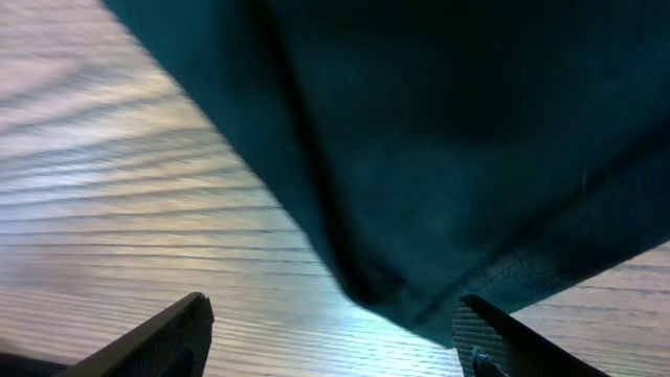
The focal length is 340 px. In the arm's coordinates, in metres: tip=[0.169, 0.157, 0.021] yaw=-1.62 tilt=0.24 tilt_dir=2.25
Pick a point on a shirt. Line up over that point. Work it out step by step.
Shirt: pixel (440, 137)
Going straight down, the gripper lands at: (346, 243)
Offset right in the image ≈ 0.025 m
Offset up in the image ≈ 0.042 m
Image right, in the arm's axes = (cos(yaw), sin(yaw)) = (cos(-1.62), sin(-1.62)) = (-0.049, -0.999)
Image up, in the arm's axes = (-sin(yaw), cos(yaw)) = (0.999, -0.049)
Move = offset right × image right + offset up × image up = 0.025 × (-0.049, -0.999) + 0.042 × (0.999, -0.049) = (0.041, -0.027) m
Target = tip + move = (0.169, 0.157) + (0.041, -0.027) = (0.210, 0.130) m
Length of the move = √(0.041² + (-0.027)²) = 0.049 m
Lined up before the move (within 0.02 m)? 0.049 ≥ 0.02, so no
